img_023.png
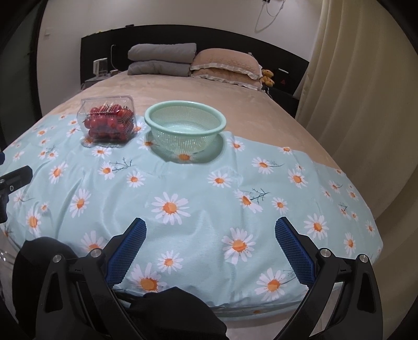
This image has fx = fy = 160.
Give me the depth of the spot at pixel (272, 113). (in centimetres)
82.9 cm
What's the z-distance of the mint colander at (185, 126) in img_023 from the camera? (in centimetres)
48.7 cm
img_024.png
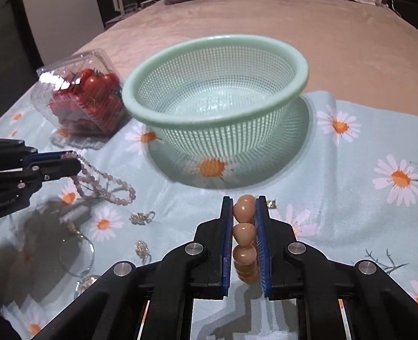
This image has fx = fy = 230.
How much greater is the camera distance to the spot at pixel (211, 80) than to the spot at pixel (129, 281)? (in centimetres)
27.5 cm
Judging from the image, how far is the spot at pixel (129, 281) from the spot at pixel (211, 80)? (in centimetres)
32.5 cm
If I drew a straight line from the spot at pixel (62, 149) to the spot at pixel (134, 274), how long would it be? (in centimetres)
33.0 cm
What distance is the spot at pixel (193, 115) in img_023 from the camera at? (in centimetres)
47.6 cm
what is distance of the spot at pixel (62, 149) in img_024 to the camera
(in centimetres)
31.7 cm
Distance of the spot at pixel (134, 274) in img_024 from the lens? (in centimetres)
6.8 cm
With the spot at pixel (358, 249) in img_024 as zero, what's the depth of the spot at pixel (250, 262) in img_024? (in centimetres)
-4.7 cm
